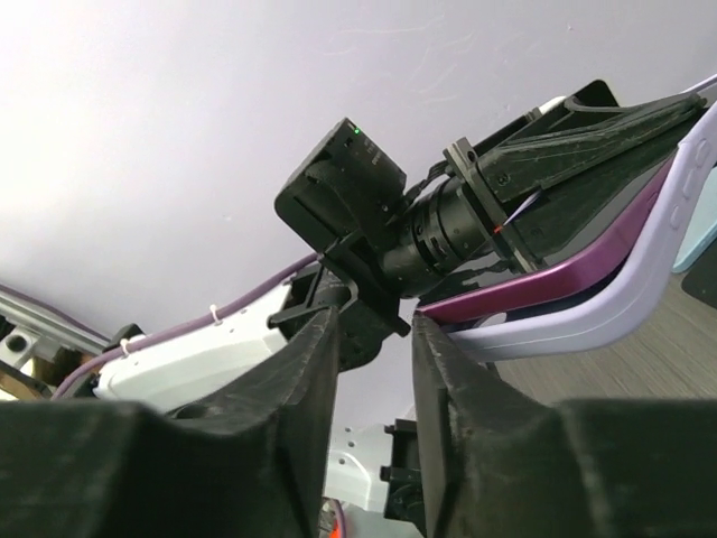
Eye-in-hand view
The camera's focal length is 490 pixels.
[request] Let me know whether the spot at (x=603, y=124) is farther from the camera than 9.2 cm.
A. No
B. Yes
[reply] B. Yes
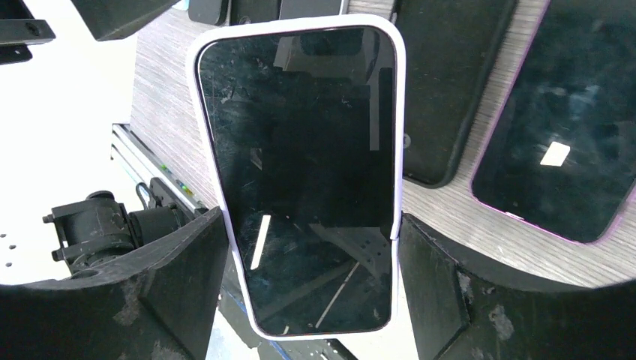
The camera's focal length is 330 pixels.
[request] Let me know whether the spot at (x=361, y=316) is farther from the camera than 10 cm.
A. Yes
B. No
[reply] A. Yes
